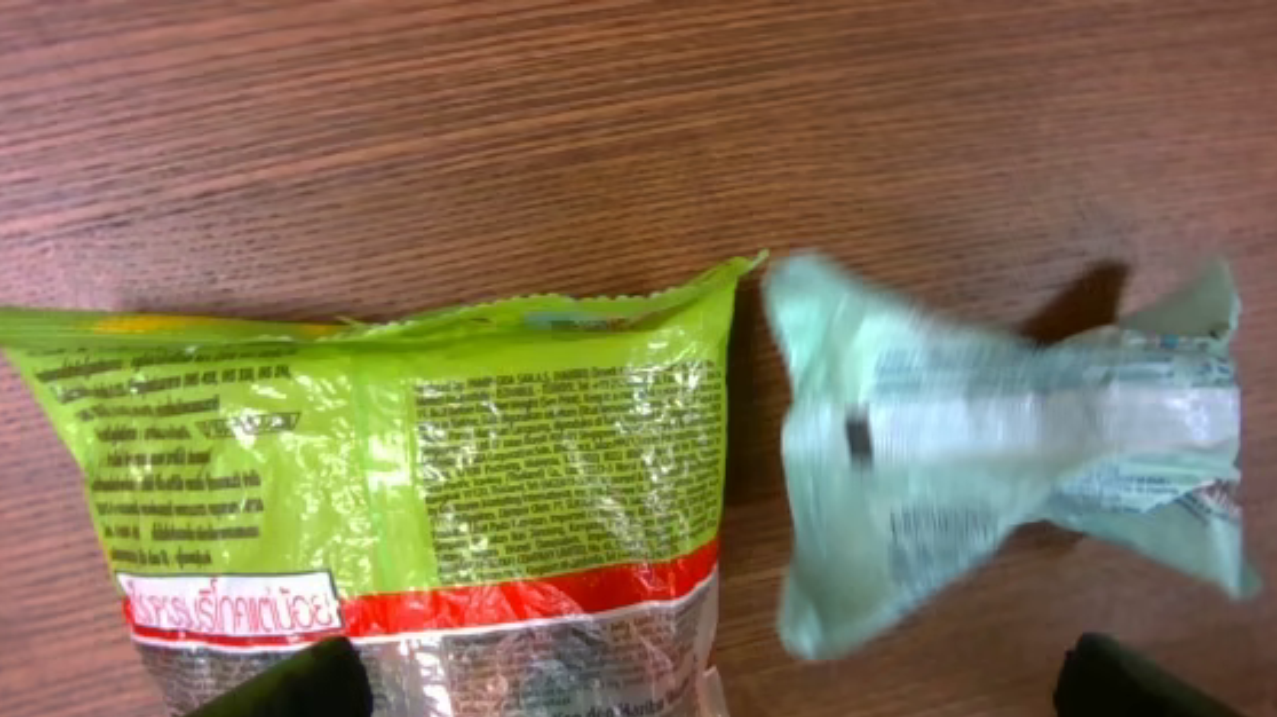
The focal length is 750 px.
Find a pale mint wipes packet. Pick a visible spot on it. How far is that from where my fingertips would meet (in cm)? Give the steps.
Where the fingertips would meet: at (710, 678), depth ≈ 9.5 cm
Pale mint wipes packet: at (969, 434), depth ≈ 15.7 cm
Forward = object depth - fingertip depth = 15.7 - 9.5 = 6.2 cm
Right of the fingertips ≈ 5.4 cm
Down from the fingertips ≈ -3.0 cm
Distance = sqrt(forward^2 + right^2 + down^2) = sqrt(6.2^2 + 5.4^2 + (-3.0)^2) = 8.8 cm
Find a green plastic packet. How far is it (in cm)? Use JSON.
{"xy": [419, 484], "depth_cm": 13.2}
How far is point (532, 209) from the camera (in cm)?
16.6
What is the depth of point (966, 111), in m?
0.179
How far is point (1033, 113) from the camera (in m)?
0.182
